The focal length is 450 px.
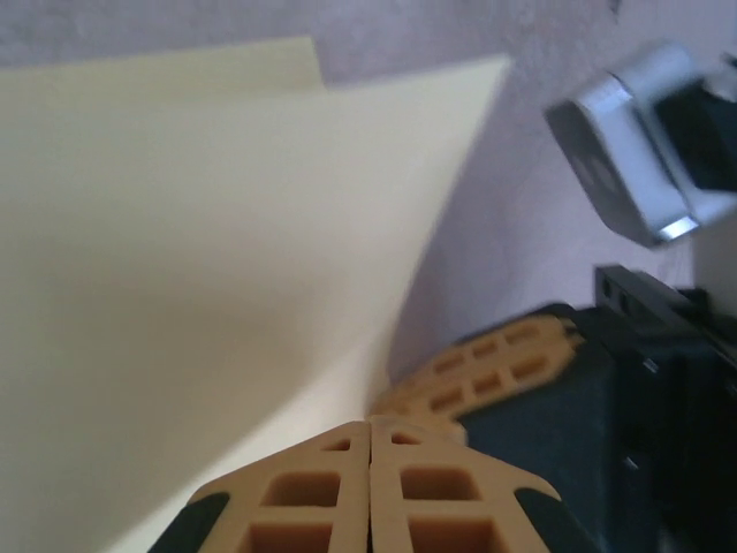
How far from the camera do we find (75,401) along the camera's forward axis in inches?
3.25

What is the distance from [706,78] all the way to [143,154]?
10.8cm

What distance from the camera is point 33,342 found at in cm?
7.7

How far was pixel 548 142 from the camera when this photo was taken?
197 millimetres

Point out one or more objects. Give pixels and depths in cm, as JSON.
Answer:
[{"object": "sheet", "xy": [207, 254], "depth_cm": 9.7}]

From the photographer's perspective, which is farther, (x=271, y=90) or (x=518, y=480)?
(x=271, y=90)

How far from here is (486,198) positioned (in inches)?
6.64

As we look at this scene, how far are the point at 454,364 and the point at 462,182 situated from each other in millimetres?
63

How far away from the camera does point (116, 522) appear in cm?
9.0

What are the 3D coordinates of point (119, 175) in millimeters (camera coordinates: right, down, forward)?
(-46, -18, 83)

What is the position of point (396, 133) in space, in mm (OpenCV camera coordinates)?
(10, -41, 132)

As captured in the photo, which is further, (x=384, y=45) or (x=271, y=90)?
(x=384, y=45)

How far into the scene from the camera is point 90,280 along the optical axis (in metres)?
0.082

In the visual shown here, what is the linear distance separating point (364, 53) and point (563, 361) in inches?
3.71

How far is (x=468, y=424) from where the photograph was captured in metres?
0.104

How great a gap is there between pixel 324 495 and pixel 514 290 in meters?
0.142

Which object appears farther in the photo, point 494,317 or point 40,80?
point 494,317

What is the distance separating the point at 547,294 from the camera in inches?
8.46
